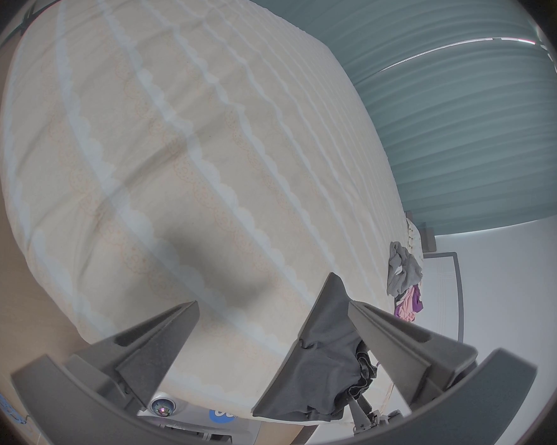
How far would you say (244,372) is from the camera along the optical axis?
0.430 feet

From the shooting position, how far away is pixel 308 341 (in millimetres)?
183

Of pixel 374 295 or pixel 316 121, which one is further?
pixel 374 295

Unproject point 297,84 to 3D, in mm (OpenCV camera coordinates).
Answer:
(43, -297, 290)

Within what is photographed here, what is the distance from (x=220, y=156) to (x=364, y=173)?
0.468 m

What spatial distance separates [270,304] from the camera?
168 mm

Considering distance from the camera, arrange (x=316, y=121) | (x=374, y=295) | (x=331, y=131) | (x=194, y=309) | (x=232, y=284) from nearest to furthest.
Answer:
(x=194, y=309) < (x=232, y=284) < (x=316, y=121) < (x=331, y=131) < (x=374, y=295)

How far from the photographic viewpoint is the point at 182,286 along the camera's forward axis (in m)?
0.114

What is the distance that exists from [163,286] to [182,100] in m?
0.176

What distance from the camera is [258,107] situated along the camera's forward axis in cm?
19.9

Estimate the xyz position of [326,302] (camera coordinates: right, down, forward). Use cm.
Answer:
(7.1, 11.5, 21.8)

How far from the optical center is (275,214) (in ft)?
0.633

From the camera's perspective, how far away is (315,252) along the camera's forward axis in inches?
9.20

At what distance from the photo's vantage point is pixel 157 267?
104mm

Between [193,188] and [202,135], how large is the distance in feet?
0.188

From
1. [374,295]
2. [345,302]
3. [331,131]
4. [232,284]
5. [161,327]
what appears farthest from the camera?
[374,295]

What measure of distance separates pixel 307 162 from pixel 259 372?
0.296m

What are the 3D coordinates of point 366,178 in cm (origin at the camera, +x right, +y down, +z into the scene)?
(28.2, -14.2, 48.0)

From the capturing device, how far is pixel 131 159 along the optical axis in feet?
0.315

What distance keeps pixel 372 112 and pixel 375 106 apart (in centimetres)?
6.1

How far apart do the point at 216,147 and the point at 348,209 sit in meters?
0.279

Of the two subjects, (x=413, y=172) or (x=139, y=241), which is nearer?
(x=139, y=241)

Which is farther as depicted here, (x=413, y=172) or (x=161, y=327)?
(x=413, y=172)
